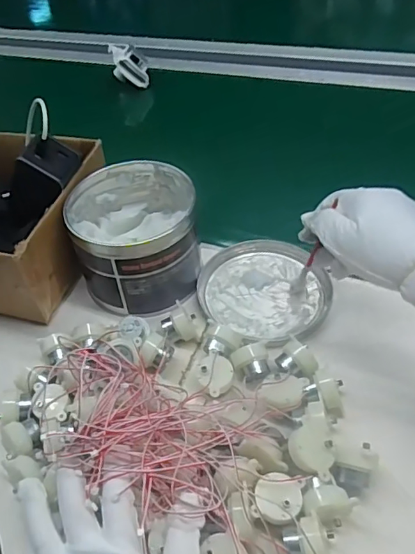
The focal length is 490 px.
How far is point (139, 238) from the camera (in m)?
0.463
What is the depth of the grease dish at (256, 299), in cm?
50.4
